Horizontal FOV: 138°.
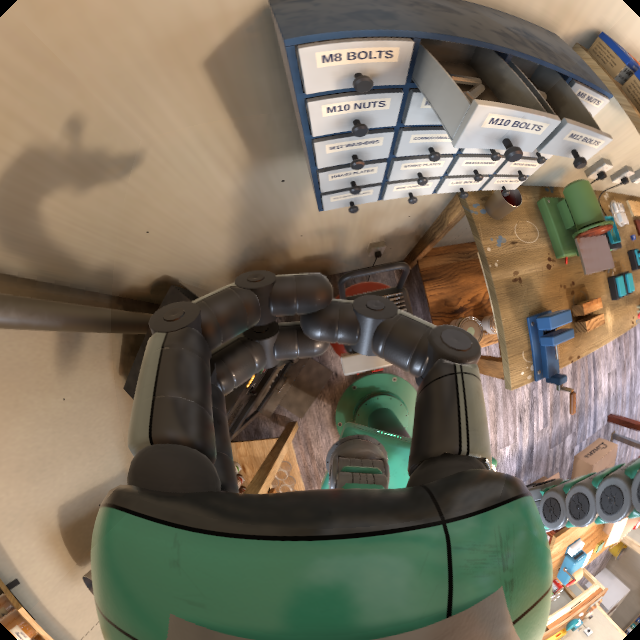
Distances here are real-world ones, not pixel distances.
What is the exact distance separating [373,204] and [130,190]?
0.676 metres

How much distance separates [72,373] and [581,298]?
188.3cm

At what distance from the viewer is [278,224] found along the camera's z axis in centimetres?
78.9

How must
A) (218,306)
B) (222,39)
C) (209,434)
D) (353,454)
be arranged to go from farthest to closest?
(353,454) → (222,39) → (218,306) → (209,434)

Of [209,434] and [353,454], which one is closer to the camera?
[209,434]

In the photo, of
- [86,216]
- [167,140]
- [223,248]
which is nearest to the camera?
[167,140]

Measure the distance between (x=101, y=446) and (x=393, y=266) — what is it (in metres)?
1.221

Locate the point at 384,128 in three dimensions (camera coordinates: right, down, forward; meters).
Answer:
(0.083, -0.246, 0.273)

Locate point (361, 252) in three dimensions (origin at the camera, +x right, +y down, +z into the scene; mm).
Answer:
(205, -333, 1273)

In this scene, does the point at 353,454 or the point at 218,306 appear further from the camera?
the point at 353,454

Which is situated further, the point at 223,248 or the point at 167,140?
the point at 223,248

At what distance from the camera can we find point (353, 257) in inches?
52.57

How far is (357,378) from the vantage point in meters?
1.569

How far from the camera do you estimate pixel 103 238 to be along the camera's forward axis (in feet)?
1.740

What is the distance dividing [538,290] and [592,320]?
0.869ft

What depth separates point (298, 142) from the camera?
1.427ft

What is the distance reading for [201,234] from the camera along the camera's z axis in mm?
716

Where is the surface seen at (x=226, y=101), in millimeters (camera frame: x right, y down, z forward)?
(-143, -334, 291)

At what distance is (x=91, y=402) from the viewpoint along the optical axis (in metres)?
0.717

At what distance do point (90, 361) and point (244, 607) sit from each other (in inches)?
46.29

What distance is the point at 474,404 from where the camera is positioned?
2.34 inches

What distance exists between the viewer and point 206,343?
74 millimetres

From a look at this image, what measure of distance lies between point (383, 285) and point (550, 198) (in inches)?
30.66
